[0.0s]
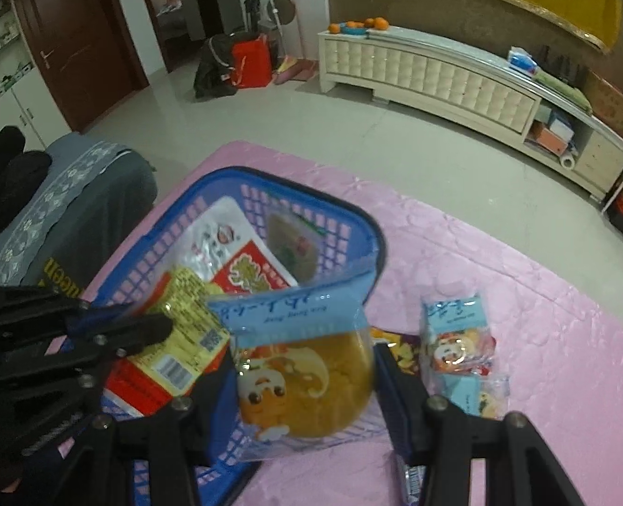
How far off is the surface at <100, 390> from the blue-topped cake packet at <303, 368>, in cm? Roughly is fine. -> 8
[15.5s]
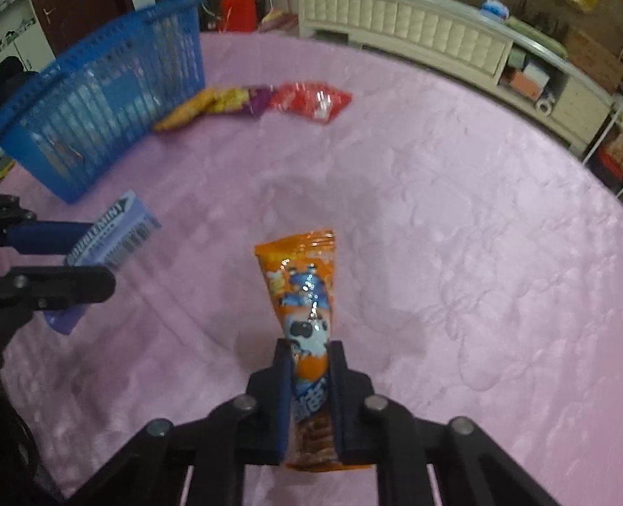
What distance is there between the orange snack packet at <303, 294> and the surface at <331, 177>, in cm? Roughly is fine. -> 14
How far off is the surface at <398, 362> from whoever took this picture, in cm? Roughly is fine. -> 16
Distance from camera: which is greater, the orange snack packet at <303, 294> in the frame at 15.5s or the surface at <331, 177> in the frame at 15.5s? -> surface at <331, 177> in the frame at 15.5s
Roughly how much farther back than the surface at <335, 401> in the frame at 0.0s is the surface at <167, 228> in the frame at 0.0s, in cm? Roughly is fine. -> 14
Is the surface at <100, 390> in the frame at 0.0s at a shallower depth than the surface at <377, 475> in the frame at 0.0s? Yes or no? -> Yes
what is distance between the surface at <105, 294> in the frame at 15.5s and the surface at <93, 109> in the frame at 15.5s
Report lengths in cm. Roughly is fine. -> 17
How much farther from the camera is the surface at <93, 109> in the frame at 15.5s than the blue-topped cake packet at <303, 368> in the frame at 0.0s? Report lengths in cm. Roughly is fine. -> 8
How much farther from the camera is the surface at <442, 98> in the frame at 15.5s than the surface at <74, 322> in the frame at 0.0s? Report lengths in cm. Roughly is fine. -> 20
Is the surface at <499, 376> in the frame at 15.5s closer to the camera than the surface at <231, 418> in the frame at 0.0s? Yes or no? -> No
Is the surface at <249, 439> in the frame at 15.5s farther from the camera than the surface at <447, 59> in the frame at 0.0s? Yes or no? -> No
